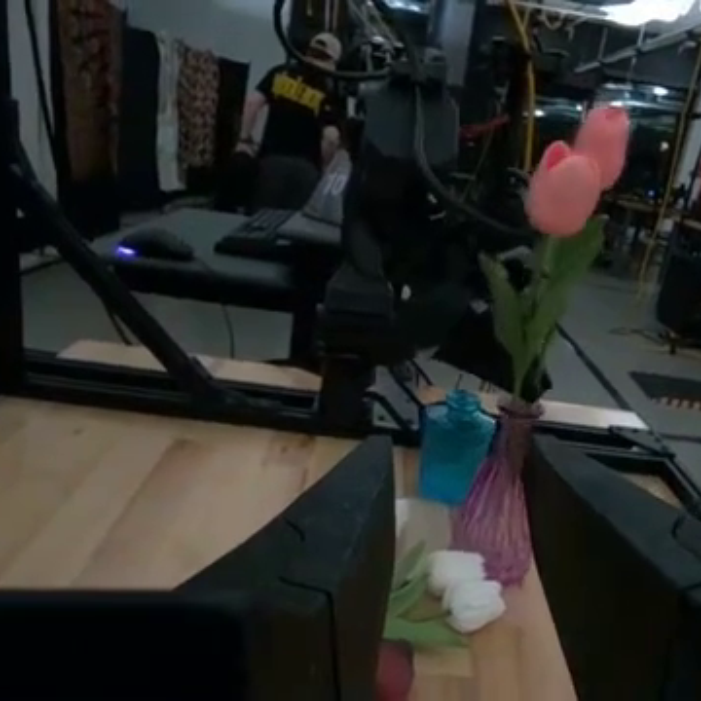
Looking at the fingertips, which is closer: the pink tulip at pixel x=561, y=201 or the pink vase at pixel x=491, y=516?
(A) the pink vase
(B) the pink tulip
(B) the pink tulip
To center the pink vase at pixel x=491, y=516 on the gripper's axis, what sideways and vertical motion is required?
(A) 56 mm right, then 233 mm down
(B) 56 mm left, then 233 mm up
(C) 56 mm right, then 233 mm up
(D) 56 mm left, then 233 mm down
(A) 56 mm right, then 233 mm down
